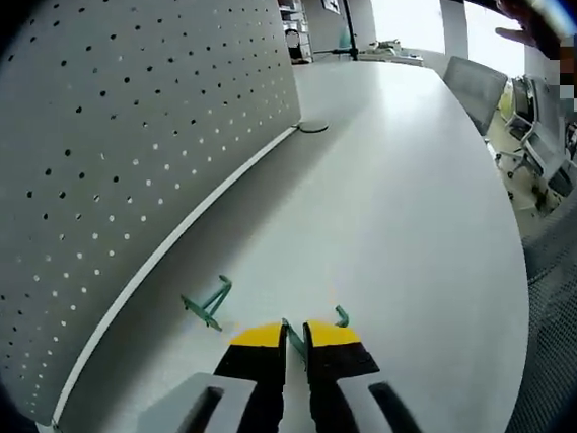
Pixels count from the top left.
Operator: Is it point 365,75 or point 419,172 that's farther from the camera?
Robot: point 365,75
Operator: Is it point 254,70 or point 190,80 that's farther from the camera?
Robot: point 254,70
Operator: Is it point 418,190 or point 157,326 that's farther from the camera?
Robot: point 418,190
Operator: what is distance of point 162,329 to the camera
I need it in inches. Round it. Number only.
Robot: 6
